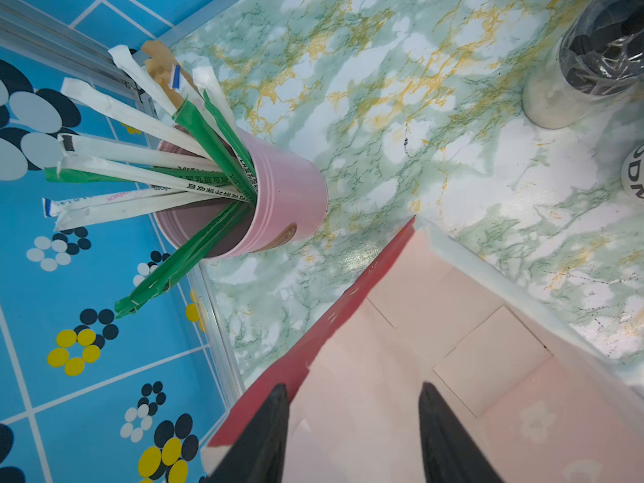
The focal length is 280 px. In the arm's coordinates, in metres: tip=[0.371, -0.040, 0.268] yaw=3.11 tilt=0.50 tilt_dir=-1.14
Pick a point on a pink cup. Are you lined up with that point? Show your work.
Pink cup: at (288, 215)
Where the gripper would land: (398, 274)
Gap right in the image ~ -0.094 m
Gap up in the image ~ 0.065 m
Image right, in the arm's axes = (cos(yaw), sin(yaw)) = (cos(3.11), sin(3.11)) = (-1.000, 0.032)
Image up, in the arm's axes = (-sin(yaw), cos(yaw)) = (-0.032, -1.000)
Move = gap right * image right + gap up * image up = -0.094 * (-1.000, 0.032) + 0.065 * (-0.032, -1.000) = (0.092, -0.068) m
Goal = tip + move = (0.371, -0.040) + (0.092, -0.068) = (0.463, -0.108) m
Length of the move = sqrt(0.092**2 + (-0.068)**2) = 0.114 m
Lined up (within 0.02 m)? 0.114 >= 0.02, so no
